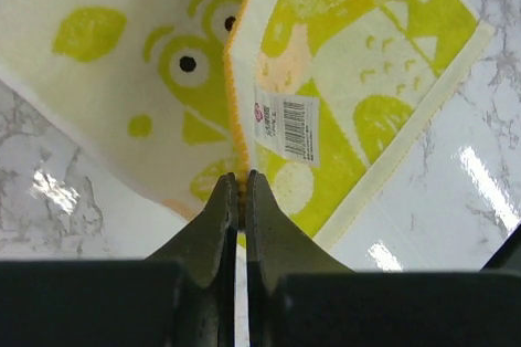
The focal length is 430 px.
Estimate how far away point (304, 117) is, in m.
0.188
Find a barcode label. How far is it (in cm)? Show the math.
Pixel: (287, 119)
Edge pixels: (286, 156), (287, 93)
Size in pixels = √((287 − 286)² + (156 − 93)²) = 63 px
Physical size ≈ 2.8 cm
Distance from the camera = focal length × physical size ÷ size in pixels = 430 × 2.8 ÷ 63 = 19.1 cm
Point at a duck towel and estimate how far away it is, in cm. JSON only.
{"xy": [107, 23], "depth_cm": 23.6}
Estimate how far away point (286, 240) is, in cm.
8.8
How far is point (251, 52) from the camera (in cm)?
18.8
